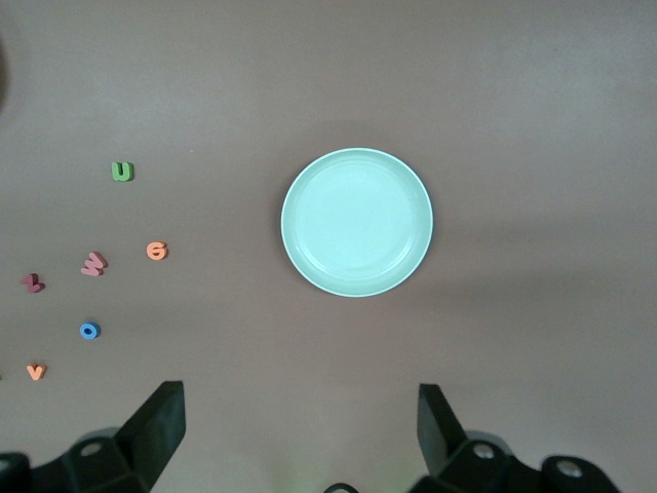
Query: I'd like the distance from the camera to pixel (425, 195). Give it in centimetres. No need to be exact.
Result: roughly 51 cm
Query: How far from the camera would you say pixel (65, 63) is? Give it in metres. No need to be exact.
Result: roughly 0.50 m
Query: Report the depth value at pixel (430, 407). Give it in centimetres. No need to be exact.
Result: roughly 13 cm
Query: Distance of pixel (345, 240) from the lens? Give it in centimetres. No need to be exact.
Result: roughly 55 cm
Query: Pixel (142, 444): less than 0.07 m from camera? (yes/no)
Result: no
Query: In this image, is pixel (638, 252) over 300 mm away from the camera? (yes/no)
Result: yes
